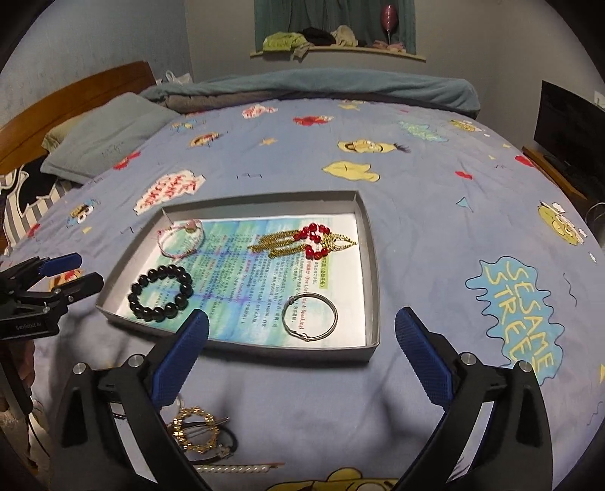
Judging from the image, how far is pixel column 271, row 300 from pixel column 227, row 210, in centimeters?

Straight line: 15.5 cm.

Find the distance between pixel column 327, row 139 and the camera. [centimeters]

That's 51.1 cm.

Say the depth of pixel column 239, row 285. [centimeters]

23.2 cm.

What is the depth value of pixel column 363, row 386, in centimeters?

That's 14.5 cm.

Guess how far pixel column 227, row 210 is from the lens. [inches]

Looks like 12.1 in.

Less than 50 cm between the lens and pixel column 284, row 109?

no

